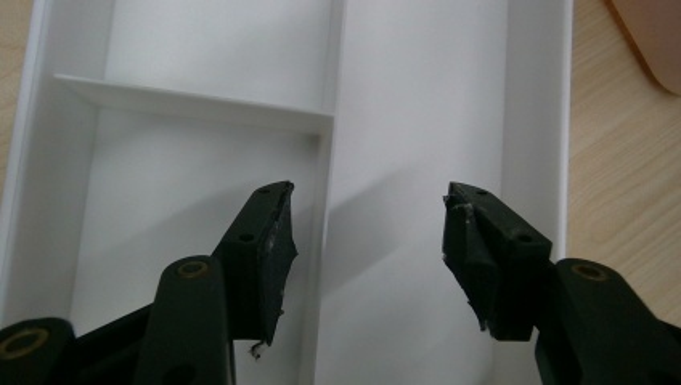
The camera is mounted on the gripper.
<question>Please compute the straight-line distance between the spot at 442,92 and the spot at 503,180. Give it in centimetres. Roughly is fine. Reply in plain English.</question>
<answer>The Euclidean distance from the spot at 442,92 to the spot at 503,180 measures 4 cm.</answer>
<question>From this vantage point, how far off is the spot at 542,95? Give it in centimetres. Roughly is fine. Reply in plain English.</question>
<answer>As far as I can tell, the spot at 542,95 is 13 cm from the camera.</answer>
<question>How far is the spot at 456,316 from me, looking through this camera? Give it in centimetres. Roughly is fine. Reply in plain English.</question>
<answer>The distance from the camera to the spot at 456,316 comes out to 14 cm.</answer>
